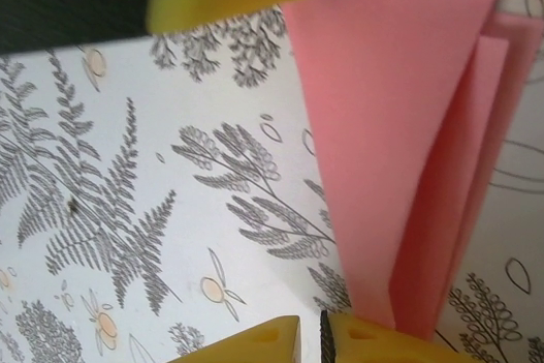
(1) In the wrist-mounted camera's picture, how far above or below the tool's aim does the paper at 409,137 appear in centimeters? A rough figure will do.
Solution: 5 centimetres up.
(2) How far must I translate sideways so my jaws align with the paper at 409,137 in centimeters? A rough figure will do.
Solution: 2 centimetres right.
